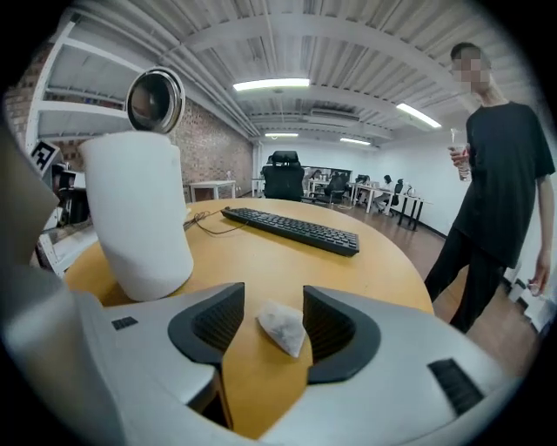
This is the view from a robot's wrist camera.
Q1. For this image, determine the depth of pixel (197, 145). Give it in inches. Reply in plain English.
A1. Estimated at 81.0 inches.

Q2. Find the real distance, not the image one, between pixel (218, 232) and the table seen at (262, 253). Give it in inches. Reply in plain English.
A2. Straight line: 6.6 inches.

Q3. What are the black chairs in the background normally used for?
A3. They are normally used for sitting on, such as while working at a desk.

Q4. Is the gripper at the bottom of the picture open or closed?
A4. The gripper is open, with a gap between its two jaws.

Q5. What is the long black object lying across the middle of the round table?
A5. It is a computer keyboard.

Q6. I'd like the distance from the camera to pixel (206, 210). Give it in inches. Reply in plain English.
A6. Approximately 22.3 inches.

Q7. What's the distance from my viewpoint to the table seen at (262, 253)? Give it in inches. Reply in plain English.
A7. 11.1 inches or so.

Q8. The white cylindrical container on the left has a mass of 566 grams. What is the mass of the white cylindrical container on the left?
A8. Its mass is 566 grams.

